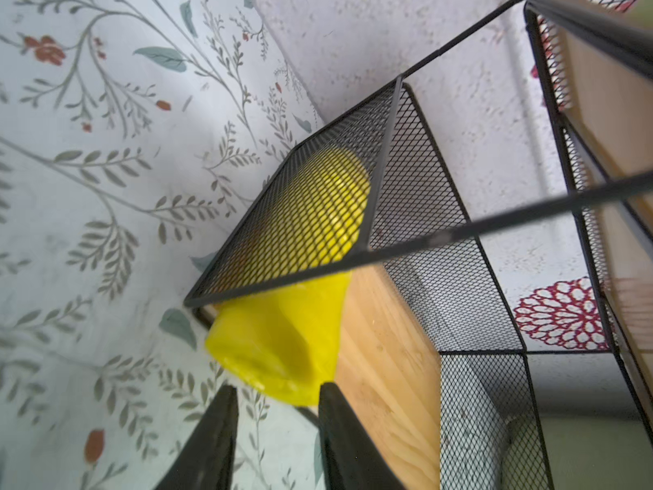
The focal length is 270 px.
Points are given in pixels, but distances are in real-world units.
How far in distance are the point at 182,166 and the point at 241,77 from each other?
9.6 cm

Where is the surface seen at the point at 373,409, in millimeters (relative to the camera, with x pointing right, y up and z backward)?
(30, -106, -196)

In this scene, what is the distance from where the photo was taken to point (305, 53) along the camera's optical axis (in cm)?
28.4

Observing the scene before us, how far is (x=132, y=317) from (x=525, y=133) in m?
0.362

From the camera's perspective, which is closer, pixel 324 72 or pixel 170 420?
pixel 170 420

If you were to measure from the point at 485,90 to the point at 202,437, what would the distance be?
33.4 cm

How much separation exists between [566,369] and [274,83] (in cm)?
63.5

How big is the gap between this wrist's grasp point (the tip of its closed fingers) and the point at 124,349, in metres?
0.065

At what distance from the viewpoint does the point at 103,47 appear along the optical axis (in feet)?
0.377

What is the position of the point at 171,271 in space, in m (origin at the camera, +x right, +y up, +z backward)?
(-0.072, -0.012, -0.118)

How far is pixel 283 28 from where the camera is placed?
10.65 inches

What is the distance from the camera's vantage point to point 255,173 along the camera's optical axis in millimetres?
180

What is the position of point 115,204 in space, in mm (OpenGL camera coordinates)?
(-90, 16, -105)

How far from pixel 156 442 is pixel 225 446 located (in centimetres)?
4.3

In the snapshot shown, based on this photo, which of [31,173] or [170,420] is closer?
[31,173]

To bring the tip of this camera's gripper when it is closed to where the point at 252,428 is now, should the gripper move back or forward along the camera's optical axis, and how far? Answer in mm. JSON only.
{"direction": "forward", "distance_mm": 39}

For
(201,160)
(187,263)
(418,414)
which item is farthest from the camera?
(418,414)

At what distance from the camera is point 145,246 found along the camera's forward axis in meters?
0.111

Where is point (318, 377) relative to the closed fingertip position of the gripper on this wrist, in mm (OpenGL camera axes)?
(11, 1, -15)

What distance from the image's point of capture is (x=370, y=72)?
0.289 metres

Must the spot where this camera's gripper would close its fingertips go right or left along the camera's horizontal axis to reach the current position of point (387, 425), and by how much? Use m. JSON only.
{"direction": "right", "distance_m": 0.057}

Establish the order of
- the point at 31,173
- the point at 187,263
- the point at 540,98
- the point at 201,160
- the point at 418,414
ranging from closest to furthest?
the point at 31,173 → the point at 187,263 → the point at 201,160 → the point at 418,414 → the point at 540,98

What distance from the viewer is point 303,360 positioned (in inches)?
4.19

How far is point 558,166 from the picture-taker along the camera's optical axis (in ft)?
1.046

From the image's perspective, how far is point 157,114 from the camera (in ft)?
0.428

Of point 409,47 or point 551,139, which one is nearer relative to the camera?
point 409,47

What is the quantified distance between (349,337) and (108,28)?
21.4cm
